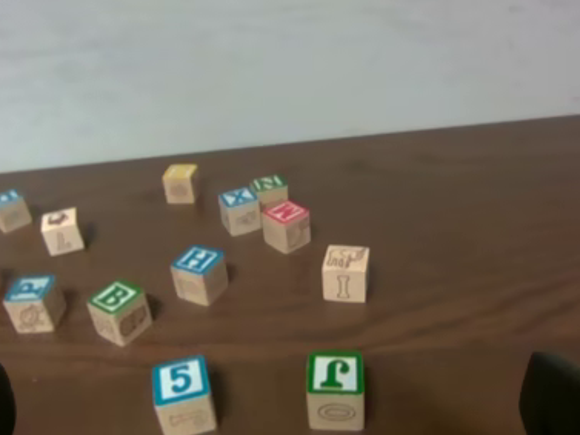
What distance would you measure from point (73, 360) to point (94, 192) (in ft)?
0.860

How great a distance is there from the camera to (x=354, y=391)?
260 millimetres

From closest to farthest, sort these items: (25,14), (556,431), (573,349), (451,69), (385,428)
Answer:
(556,431)
(385,428)
(573,349)
(25,14)
(451,69)

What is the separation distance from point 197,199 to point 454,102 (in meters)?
0.341

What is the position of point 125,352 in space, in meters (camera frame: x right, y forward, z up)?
(-0.113, 0.333, -0.092)

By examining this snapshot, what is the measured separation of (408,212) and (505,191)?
0.103 meters

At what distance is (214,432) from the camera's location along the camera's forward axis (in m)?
0.276

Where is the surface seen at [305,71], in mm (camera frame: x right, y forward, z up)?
(17, 590, 171)

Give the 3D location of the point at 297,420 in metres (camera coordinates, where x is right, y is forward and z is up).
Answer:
(0.004, 0.280, -0.115)

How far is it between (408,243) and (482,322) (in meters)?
0.101

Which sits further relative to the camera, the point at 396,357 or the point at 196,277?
the point at 196,277

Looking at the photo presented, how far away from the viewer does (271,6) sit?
55.2 cm

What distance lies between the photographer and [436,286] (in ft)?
1.224

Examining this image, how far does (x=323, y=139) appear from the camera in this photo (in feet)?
2.084

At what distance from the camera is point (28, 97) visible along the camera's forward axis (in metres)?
0.573

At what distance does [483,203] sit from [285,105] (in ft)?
0.853

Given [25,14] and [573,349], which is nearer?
[573,349]

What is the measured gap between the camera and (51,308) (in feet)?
1.153

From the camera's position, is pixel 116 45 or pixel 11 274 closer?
pixel 11 274

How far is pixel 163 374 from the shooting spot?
275mm

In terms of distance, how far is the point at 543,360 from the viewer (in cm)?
9.2

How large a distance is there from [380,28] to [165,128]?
27.9 centimetres

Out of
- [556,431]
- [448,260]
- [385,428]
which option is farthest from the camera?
[448,260]
